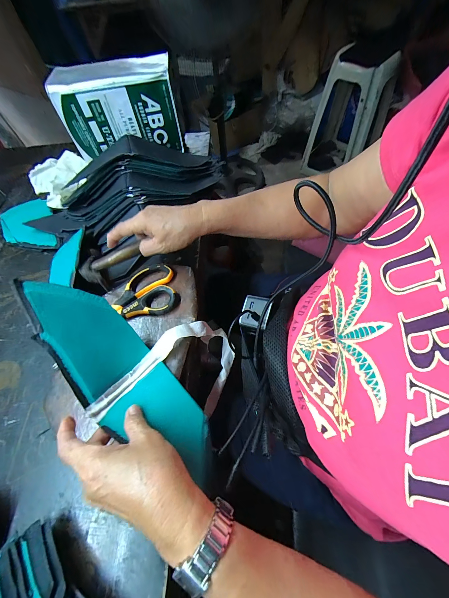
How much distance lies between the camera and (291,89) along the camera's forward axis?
1448 mm

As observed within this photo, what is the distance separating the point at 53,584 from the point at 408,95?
208.1 centimetres

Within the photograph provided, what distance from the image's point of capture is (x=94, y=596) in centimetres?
23.6

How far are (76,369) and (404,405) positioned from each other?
30.2 cm

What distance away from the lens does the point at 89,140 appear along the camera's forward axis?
1.740ft

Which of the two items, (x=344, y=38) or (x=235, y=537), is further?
(x=344, y=38)

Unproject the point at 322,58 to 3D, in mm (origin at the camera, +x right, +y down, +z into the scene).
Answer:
(527, -1294, 1342)

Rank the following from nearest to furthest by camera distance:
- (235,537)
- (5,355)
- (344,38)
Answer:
(235,537) → (5,355) → (344,38)

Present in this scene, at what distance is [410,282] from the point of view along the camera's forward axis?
171 mm

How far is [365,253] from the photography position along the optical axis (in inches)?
8.37

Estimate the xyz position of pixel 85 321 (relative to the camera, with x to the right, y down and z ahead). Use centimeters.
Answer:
(-16.1, 2.6, 29.0)

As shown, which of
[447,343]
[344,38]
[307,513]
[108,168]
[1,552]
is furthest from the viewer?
[344,38]

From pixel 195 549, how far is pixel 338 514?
0.243m

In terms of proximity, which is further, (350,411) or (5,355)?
(5,355)

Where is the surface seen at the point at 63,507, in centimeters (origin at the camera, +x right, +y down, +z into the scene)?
(-17.9, 23.1, 27.6)

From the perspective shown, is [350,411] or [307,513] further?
[307,513]

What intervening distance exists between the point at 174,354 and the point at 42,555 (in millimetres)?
223

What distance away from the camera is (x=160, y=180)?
0.449 meters

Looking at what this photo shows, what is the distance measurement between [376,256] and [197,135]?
1.889ft

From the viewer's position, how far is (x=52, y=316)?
27.2cm

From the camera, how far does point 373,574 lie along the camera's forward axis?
339mm

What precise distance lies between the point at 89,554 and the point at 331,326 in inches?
13.37

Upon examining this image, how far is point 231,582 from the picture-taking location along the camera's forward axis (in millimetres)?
172
